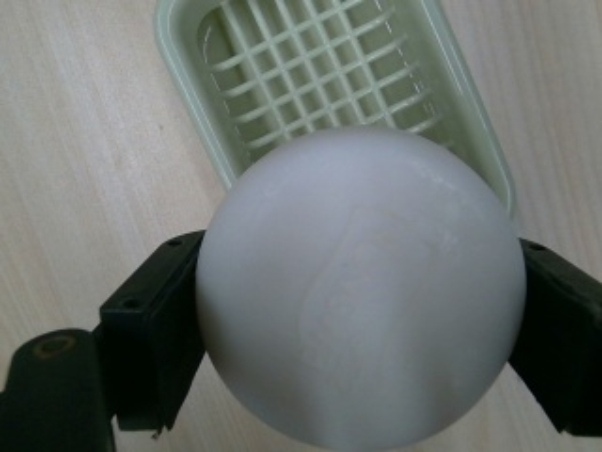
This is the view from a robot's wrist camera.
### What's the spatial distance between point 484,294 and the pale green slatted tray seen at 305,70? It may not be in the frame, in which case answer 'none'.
10.4 centimeters

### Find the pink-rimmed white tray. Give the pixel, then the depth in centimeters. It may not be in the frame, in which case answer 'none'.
none

